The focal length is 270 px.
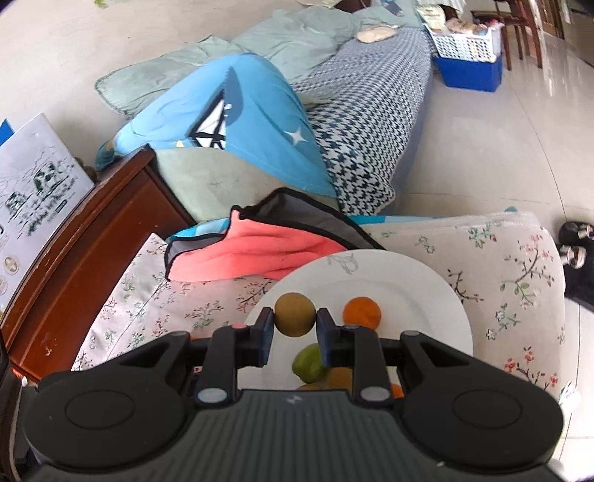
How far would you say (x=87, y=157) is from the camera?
24.13 inches

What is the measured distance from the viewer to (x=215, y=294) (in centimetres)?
34.6

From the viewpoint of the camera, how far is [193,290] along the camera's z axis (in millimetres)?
370

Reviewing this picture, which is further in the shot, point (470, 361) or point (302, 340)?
point (302, 340)

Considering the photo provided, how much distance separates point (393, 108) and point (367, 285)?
576 mm

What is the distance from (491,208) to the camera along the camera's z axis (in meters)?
0.61

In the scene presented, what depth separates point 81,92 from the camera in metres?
0.55

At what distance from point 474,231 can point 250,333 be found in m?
0.25

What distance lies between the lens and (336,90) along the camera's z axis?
0.58m

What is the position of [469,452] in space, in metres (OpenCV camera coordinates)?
(0.033, 0.038, 0.033)

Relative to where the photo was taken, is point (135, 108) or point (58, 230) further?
point (135, 108)

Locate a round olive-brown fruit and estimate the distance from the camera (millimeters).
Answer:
[294, 314], 140 millimeters

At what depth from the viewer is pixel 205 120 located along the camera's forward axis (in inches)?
12.78

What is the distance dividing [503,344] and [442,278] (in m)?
0.08

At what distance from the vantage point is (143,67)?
0.64m

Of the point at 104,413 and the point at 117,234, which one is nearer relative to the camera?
the point at 104,413

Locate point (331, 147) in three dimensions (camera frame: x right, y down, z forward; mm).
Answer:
(57, -148, 380)

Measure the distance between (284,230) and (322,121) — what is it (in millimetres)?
236
